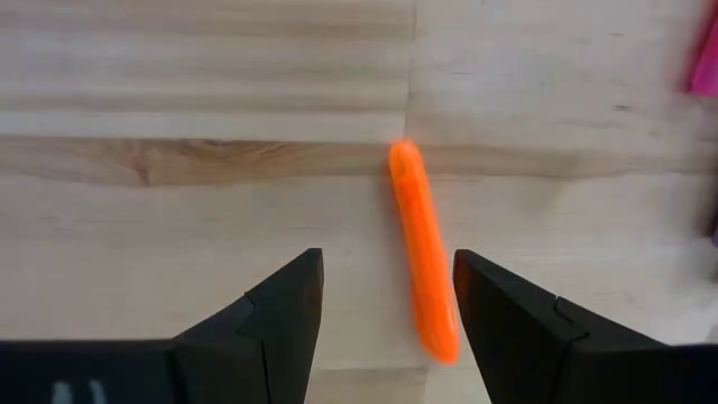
How far off is pixel (11, 149) from whoever took this picture? I need it in centimeters. Answer in JSON. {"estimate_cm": 11.4}
does the camera sit more than 6.4 cm from pixel (498, 352)
Answer in JSON. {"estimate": true}
Camera-to-pixel (60, 93) range? I need it in centimeters. Answer in JSON. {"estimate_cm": 10.9}
What's farther from the viewpoint: pixel (92, 147) or pixel (683, 235)? Answer in JSON. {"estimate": "pixel (683, 235)"}
Guess how far pixel (449, 228) is from the lens. I need it in centimeters. Answer in JSON. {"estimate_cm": 14.0}
Give me the range from the camera to pixel (318, 207). I need it in centimeters. Answer in JSON. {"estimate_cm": 13.1}
How far is pixel (318, 207) from pixel (498, 352)? I need it in centimeters. Answer in JSON. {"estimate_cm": 7.6}
